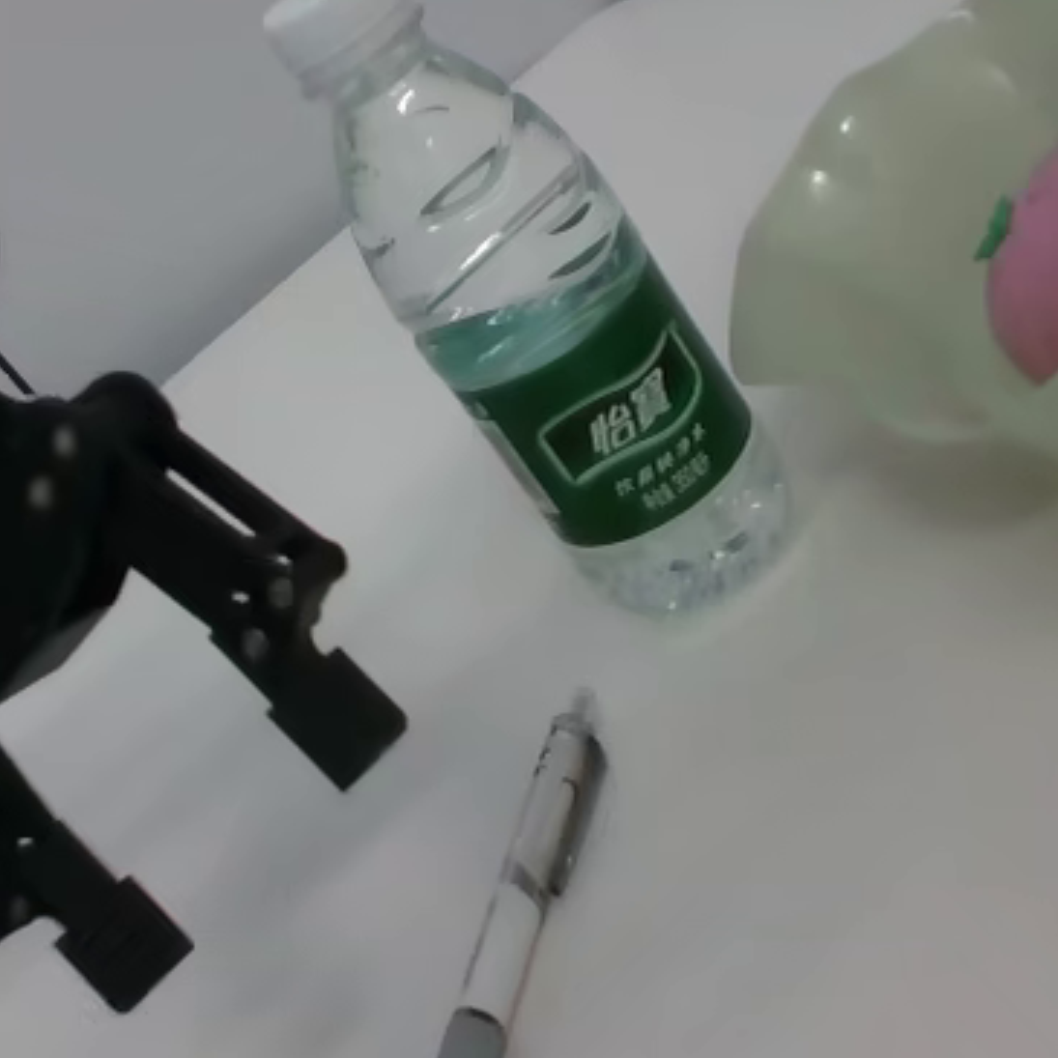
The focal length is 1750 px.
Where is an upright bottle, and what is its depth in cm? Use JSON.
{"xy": [566, 352], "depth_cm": 40.4}
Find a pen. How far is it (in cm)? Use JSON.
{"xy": [514, 931], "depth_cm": 38.3}
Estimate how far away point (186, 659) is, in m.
0.592
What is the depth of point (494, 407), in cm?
41.7
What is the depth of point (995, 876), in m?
0.326
